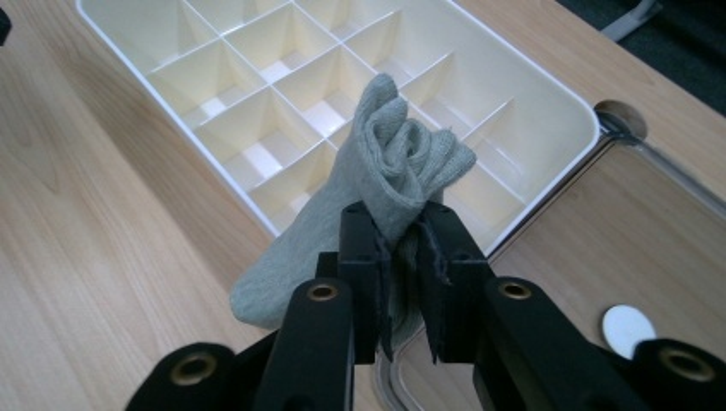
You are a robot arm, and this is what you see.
I want to know how far the small white disc near 627,331 is from the camera.
roughly 24.8 cm

Find the depth of the white divided organizer box near 259,77.
roughly 25.7 cm

Find the depth of pixel 608,47.
roughly 36.7 cm

Estimate the camera's range to pixel 555,209.
roughly 28.4 cm

how far is the white divided organizer box near 259,77 from the small white disc near 627,331 in real life
roughly 30.3 cm

Pixel 249,367 vs pixel 274,21, which is nearer the lens?
pixel 249,367

